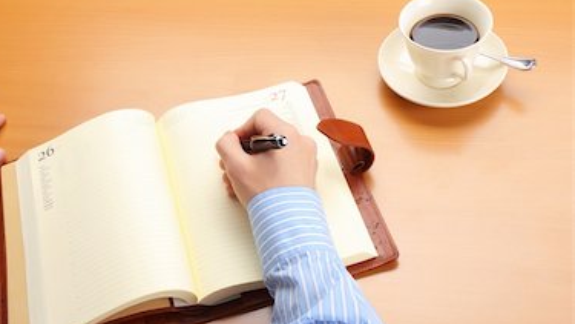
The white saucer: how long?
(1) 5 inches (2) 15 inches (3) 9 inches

1

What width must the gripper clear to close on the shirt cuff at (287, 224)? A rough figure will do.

3 inches

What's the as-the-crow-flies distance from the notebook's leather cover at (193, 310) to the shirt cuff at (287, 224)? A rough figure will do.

5 inches

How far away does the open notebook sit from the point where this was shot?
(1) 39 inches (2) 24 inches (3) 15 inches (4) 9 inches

1

